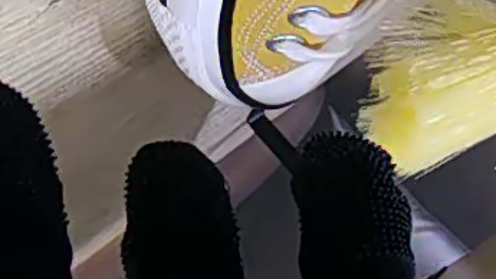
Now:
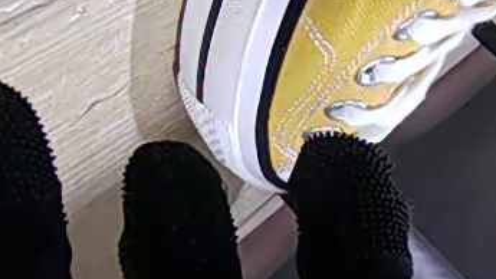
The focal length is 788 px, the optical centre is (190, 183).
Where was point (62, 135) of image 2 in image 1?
[22, 34]
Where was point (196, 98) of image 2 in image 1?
[159, 2]
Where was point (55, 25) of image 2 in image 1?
out of view
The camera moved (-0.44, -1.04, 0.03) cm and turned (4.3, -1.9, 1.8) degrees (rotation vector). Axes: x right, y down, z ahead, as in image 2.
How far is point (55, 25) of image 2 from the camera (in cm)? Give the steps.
Match in image 1: out of view, so can't triangulate
Depth ~ 17.4 cm
